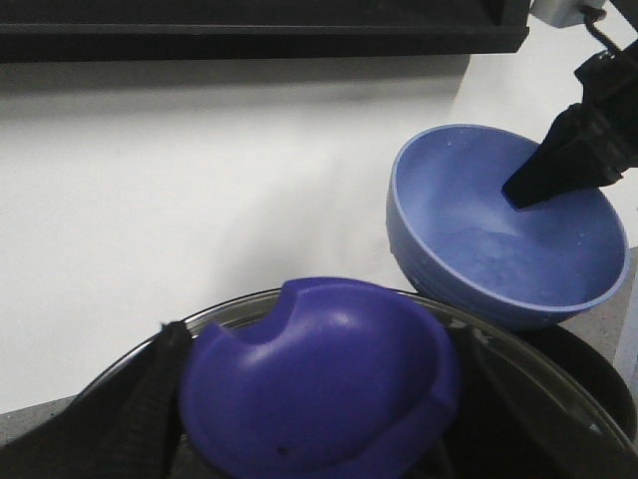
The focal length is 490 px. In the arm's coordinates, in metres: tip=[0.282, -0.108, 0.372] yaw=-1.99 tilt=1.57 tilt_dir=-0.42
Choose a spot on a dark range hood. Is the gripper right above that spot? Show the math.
Dark range hood: pixel (41, 30)
Going straight down, the gripper lands at: (317, 359)
Offset right in the picture ≈ -0.164 m
Offset up in the picture ≈ 0.231 m
Picture right, in the arm's axes = (cos(yaw), sin(yaw)) = (cos(-1.99), sin(-1.99)) = (-0.407, -0.913)
Picture up, in the arm's axes = (-sin(yaw), cos(yaw)) = (0.913, -0.407)
Move = offset right × picture right + offset up × picture up = -0.164 × (-0.407, -0.913) + 0.231 × (0.913, -0.407) = (0.278, 0.056) m
New position = tip + move = (0.282, -0.108) + (0.278, 0.056) = (0.560, -0.052) m
Distance to move = √(0.278² + 0.056²) = 0.284 m
Lined up (within 0.02 m)? 0.284 ≥ 0.02, so no
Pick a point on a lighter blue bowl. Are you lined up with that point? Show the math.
Lighter blue bowl: pixel (532, 266)
Going straight down, the gripper lands at: (317, 359)
Offset right in the picture ≈ 0.136 m
Offset up in the picture ≈ 0.186 m
Picture right, in the arm's axes = (cos(yaw), sin(yaw)) = (cos(-1.99), sin(-1.99)) = (-0.407, -0.913)
Picture up, in the arm's axes = (-sin(yaw), cos(yaw)) = (0.913, -0.407)
Move = offset right × picture right + offset up × picture up = 0.136 × (-0.407, -0.913) + 0.186 × (0.913, -0.407) = (0.114, -0.200) m
New position = tip + move = (0.282, -0.108) + (0.114, -0.200) = (0.396, -0.308) m
Distance to move = √(0.114² + (-0.200)²) = 0.230 m
Lined up (within 0.02 m)? 0.230 ≥ 0.02, so no
